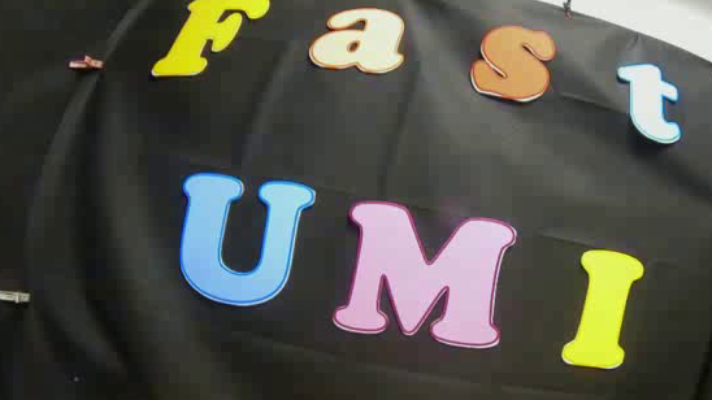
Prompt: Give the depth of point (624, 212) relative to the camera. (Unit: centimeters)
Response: 88.9 cm.

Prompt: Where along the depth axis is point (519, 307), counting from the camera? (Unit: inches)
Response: 34.0 in.

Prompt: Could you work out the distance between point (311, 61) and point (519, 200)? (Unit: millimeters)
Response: 669 mm.

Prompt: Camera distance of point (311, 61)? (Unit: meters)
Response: 1.073 m.

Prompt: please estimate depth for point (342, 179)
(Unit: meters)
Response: 0.980 m.

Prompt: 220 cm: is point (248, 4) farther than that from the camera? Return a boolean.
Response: False

